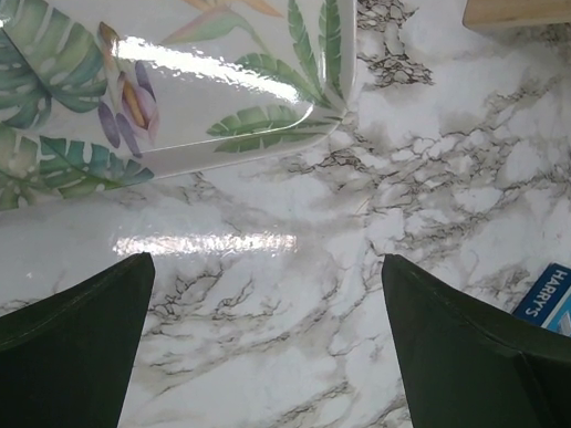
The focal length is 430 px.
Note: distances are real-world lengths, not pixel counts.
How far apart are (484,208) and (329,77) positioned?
9.40 inches

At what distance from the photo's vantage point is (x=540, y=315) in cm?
49.6

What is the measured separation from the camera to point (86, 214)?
22.0 centimetres

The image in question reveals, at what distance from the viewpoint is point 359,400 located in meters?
0.392

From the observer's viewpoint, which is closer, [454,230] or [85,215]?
[85,215]

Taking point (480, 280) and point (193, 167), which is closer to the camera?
point (193, 167)

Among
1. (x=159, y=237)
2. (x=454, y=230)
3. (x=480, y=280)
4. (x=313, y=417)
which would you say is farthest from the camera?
(x=480, y=280)

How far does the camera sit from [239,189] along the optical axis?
26.6cm

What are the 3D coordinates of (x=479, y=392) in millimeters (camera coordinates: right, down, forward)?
(35, 32, 78)

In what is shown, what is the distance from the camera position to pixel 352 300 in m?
0.351

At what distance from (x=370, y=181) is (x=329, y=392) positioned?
0.181 meters

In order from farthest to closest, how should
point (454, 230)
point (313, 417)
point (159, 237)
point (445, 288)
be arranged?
point (454, 230)
point (313, 417)
point (159, 237)
point (445, 288)

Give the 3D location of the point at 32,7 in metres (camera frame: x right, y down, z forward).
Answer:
(-0.106, -0.086, 0.178)

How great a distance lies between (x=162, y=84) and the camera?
8.57 inches

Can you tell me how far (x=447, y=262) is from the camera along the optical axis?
0.412m

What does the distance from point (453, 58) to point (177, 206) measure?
24.7 cm

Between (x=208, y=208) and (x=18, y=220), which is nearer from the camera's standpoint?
(x=18, y=220)

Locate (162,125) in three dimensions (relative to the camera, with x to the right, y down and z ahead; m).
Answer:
(-0.064, -0.046, 0.224)

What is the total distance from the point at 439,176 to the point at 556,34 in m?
0.196

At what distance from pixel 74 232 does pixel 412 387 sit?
0.178m

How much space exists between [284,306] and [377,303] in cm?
9.9

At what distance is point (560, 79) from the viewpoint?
0.439 m

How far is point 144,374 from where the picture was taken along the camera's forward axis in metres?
0.264
